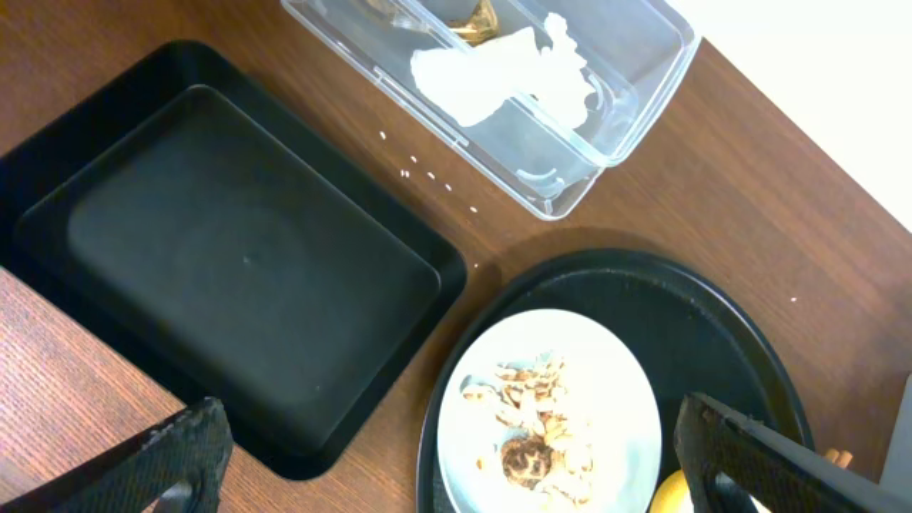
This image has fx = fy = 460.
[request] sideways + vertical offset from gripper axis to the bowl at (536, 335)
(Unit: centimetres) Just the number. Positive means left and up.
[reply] [-6.4, -14.8]
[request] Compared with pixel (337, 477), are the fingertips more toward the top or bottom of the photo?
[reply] top
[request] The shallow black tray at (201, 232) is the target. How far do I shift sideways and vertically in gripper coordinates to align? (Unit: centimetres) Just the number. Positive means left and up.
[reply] [+18.2, -5.7]
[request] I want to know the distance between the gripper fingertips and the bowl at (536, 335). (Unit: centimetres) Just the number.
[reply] 28.6
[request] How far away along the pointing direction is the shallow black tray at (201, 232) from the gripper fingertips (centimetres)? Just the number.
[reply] 23.2
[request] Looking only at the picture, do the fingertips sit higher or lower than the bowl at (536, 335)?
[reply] lower
